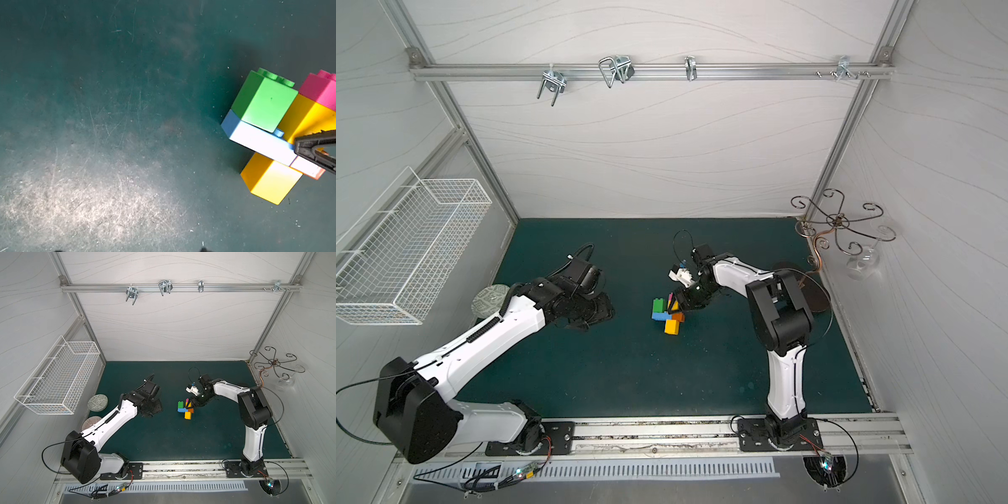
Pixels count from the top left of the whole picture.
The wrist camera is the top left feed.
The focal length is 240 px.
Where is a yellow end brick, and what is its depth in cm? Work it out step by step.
Position in the image: (270, 180)
Endpoints: (261, 197), (277, 161)
Span in pixels = sqrt((277 - 261)^2 + (197 - 161)^2) = 39 px
Real span: about 3.7 cm
Distance = focal length * real span / span in pixels = 240 * 3.7 / 39 = 22.8 cm
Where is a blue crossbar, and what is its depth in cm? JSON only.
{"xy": [256, 139], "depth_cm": 21.4}
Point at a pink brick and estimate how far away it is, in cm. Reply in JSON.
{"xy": [331, 92], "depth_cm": 19.7}
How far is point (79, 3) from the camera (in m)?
0.187
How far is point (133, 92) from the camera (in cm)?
21.0
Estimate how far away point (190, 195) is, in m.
0.243
